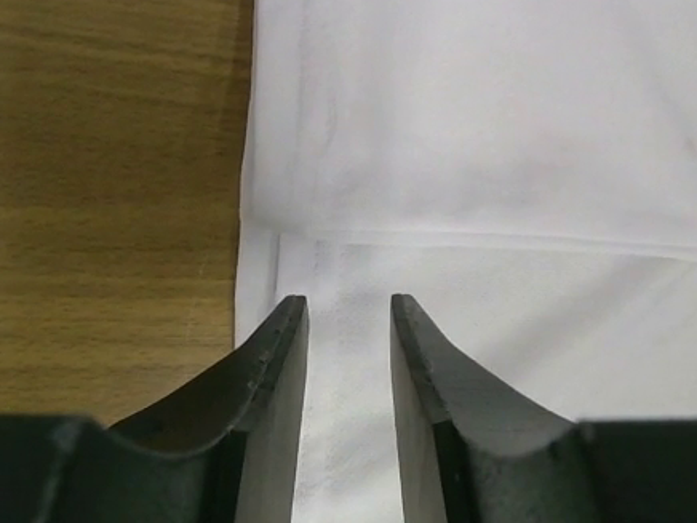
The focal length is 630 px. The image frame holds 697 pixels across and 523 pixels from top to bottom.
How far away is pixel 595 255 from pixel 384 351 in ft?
0.25

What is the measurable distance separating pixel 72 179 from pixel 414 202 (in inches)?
3.65

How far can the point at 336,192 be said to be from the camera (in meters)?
0.18

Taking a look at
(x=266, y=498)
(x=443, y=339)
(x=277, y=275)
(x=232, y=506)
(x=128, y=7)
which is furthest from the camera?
(x=277, y=275)

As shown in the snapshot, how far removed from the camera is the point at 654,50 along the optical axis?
19.3 cm

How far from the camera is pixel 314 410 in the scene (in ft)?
0.62

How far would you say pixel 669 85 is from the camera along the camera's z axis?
197 millimetres

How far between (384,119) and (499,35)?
0.138ft

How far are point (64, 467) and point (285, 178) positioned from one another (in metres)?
0.14

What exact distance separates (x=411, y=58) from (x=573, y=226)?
7.6 centimetres

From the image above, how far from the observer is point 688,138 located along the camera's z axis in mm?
204

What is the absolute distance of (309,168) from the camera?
0.563 feet

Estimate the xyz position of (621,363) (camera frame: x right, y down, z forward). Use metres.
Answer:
(0.089, 0.033, 0.206)

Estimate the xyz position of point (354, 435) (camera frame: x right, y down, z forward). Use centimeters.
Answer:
(0.2, 5.3, 19.5)

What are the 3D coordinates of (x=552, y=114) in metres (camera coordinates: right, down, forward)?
(0.062, -0.045, 0.188)

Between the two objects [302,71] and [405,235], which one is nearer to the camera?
[302,71]

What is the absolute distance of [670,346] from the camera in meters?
0.21

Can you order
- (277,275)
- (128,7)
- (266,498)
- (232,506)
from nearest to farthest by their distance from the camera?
(232,506) < (266,498) < (128,7) < (277,275)

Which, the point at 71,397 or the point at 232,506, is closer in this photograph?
the point at 232,506

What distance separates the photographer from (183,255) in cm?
16.8

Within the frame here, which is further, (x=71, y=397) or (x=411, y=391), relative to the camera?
(x=71, y=397)

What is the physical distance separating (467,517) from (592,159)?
0.540 ft

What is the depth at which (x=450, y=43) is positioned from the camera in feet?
0.57
